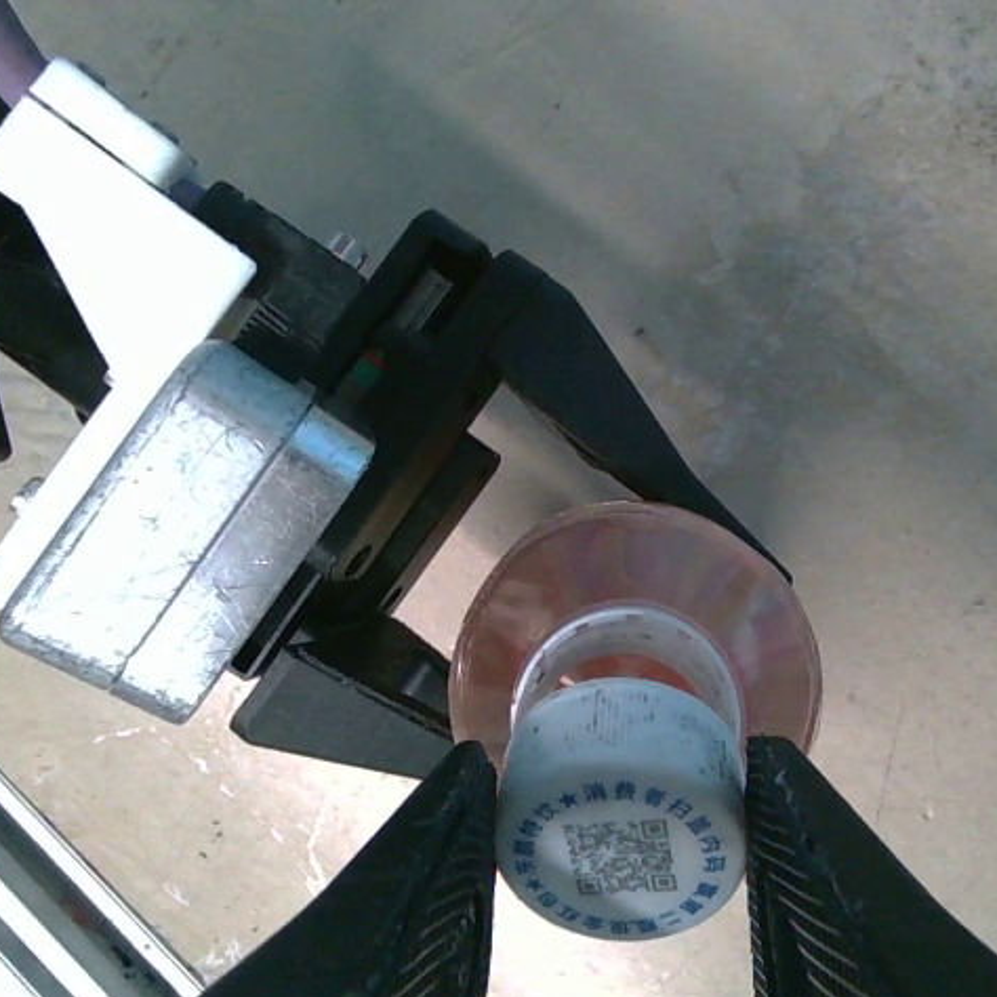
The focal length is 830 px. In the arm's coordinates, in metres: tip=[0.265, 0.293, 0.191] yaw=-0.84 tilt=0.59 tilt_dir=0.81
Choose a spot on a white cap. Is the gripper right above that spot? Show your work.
White cap: pixel (621, 800)
Going straight down, the gripper lands at: (623, 780)
Error right in the image ≈ 0.000 m
Error up in the image ≈ -0.001 m
Image right, in the arm's axes = (cos(yaw), sin(yaw)) = (cos(-0.84), sin(-0.84)) = (0.667, -0.745)
Image up, in the arm's axes = (-sin(yaw), cos(yaw)) = (0.745, 0.667)
Move = error right × image right + error up × image up = 0.000 × (0.667, -0.745) + (-0.001) × (0.745, 0.667) = (-0.001, -0.001) m
New position = tip + move = (0.265, 0.293) + (-0.001, -0.001) = (0.264, 0.292) m
Distance to move = √((-0.001)² + (-0.001)²) = 0.001 m
Lined up (within 0.02 m)? 0.001 < 0.02, so yes
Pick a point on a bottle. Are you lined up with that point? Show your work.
Bottle: pixel (632, 642)
Going straight down, the gripper lands at: (623, 780)
Error right in the image ≈ 0.001 m
Error up in the image ≈ 0.014 m
Image right, in the arm's axes = (cos(yaw), sin(yaw)) = (cos(-0.84), sin(-0.84)) = (0.667, -0.745)
Image up, in the arm's axes = (-sin(yaw), cos(yaw)) = (0.745, 0.667)
Move = error right × image right + error up × image up = 0.001 × (0.667, -0.745) + 0.014 × (0.745, 0.667) = (0.011, 0.009) m
New position = tip + move = (0.265, 0.293) + (0.011, 0.009) = (0.276, 0.302) m
Distance to move = √(0.011² + 0.009²) = 0.014 m
Lined up (within 0.02 m)? 0.014 < 0.02, so yes
